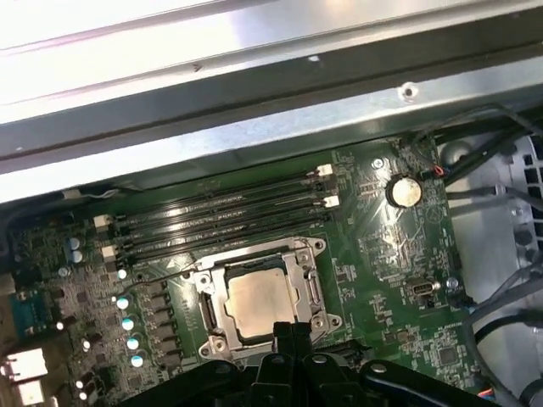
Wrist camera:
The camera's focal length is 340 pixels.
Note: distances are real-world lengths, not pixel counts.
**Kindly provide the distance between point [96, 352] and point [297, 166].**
approx. 19.1 centimeters

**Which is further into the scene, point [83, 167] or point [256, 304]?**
point [256, 304]

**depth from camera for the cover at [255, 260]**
approx. 22.9 centimeters

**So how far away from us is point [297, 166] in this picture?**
approx. 23.1 centimeters

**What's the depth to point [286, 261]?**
approx. 22.6 centimeters

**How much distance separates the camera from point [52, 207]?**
approx. 20.2 centimeters

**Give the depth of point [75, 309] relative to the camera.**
approx. 23.2 centimeters

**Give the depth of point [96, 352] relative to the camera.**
approx. 23.3 centimeters

